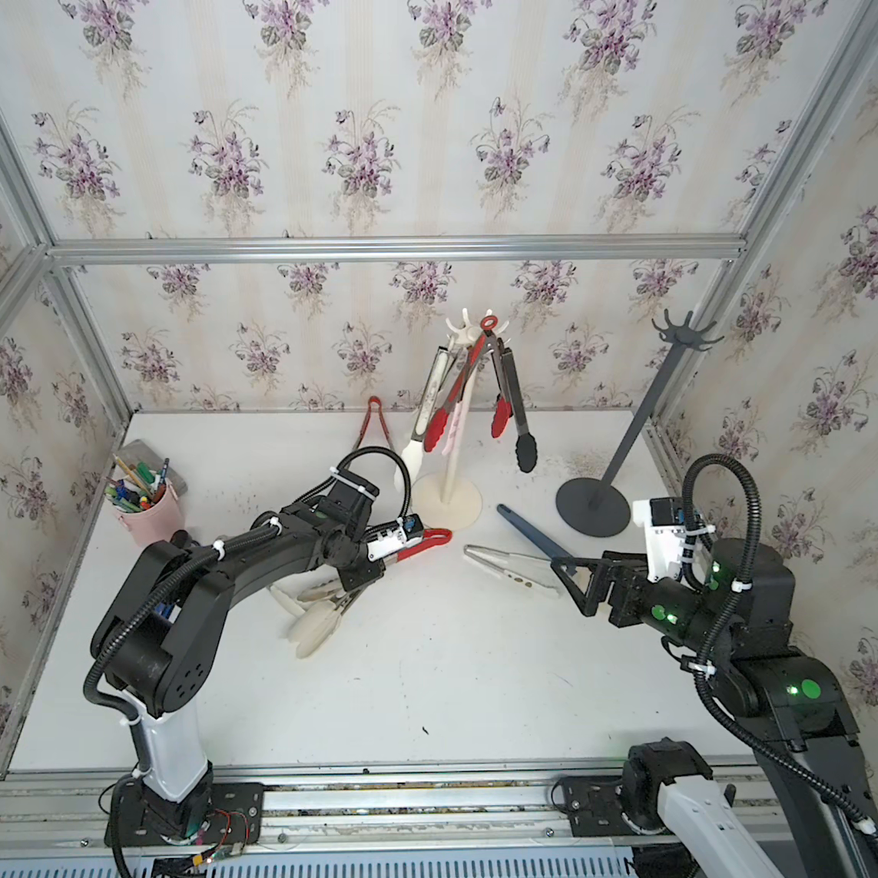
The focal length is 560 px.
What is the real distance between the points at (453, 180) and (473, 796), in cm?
93.1
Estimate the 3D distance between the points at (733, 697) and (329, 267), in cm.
88.3
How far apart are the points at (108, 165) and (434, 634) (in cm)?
90.6
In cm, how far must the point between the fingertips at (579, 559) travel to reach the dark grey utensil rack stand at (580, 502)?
43.0
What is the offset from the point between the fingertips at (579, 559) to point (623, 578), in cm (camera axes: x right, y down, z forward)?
1.0, 0.3, -10.2
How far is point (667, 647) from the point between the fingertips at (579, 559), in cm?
13.9
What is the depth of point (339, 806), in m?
0.761
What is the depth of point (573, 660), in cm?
88.6
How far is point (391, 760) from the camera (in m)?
0.791
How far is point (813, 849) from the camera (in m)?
0.440
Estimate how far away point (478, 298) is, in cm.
109.2
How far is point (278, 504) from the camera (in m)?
1.074
